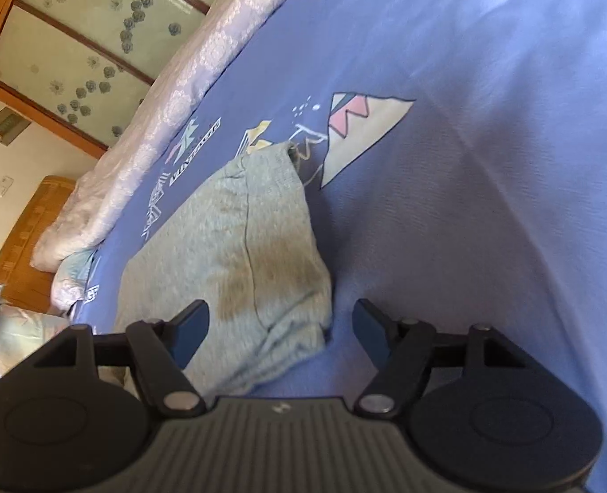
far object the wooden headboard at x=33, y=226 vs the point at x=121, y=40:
The point at x=121, y=40.
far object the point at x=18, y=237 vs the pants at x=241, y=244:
The point at x=18, y=237.
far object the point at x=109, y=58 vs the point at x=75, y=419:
The point at x=109, y=58.
